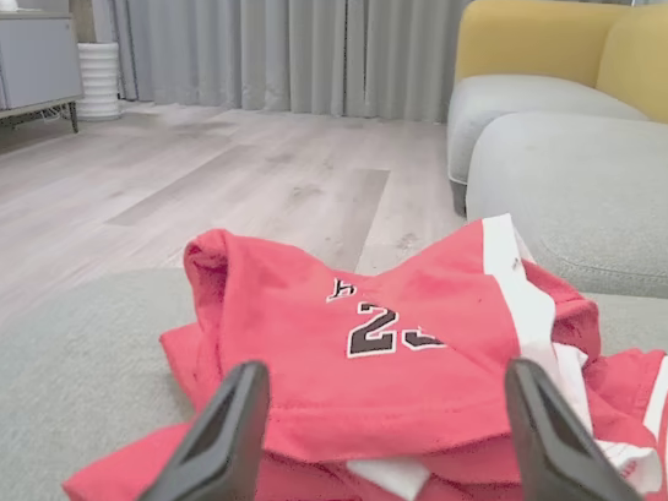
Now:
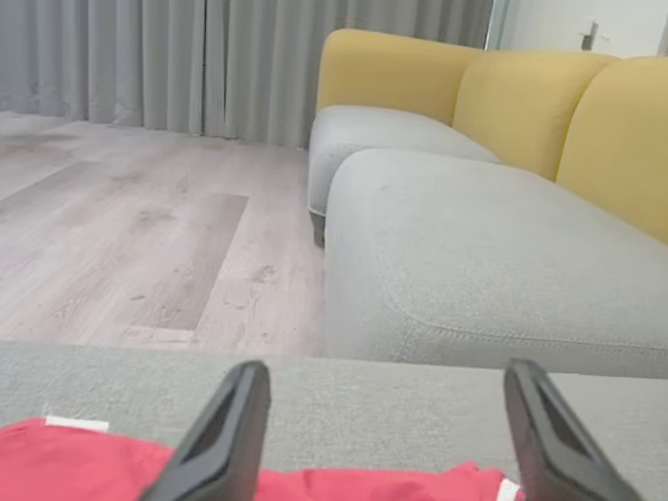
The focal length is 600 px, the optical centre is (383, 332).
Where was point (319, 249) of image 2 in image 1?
[460, 215]
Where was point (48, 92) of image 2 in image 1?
[207, 84]
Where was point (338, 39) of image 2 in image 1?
[477, 9]
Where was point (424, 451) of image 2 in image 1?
hidden
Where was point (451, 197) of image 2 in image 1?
[600, 152]
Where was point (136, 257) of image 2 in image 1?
[292, 227]
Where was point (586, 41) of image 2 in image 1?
out of view
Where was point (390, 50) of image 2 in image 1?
[530, 16]
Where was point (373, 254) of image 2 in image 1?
[523, 205]
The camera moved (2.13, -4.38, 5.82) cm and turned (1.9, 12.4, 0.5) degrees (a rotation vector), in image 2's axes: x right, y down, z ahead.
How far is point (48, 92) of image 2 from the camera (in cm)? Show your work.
Same point in image 1: (207, 84)
Lens distortion: small
With the camera's turn undone = (207, 84) rotated by (-1.9, -12.4, -0.5) degrees = (55, 87)
Shift in x = 55 - 48 = 7 px, too small to triangulate
Estimated depth ~ 322.7 cm
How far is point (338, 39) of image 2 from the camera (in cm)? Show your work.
Same point in image 1: (477, 9)
Lens distortion: small
With the camera's turn undone = (477, 9) rotated by (-1.9, -12.4, -0.5) degrees = (343, 37)
Shift in x = 343 - 338 = 5 px, too small to triangulate
Estimated depth ~ 262.3 cm
